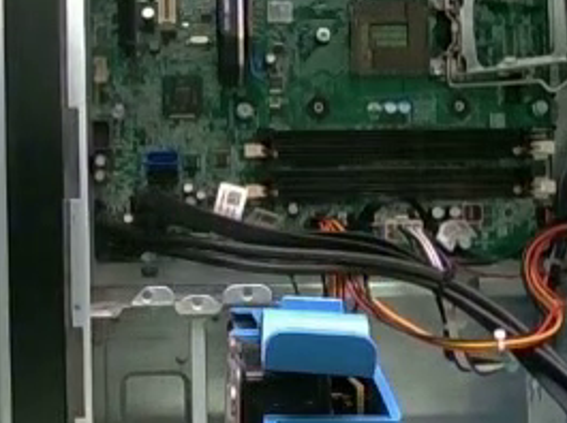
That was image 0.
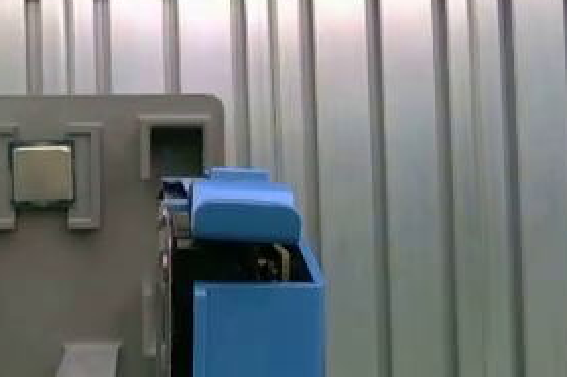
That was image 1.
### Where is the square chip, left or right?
left

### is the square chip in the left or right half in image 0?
right

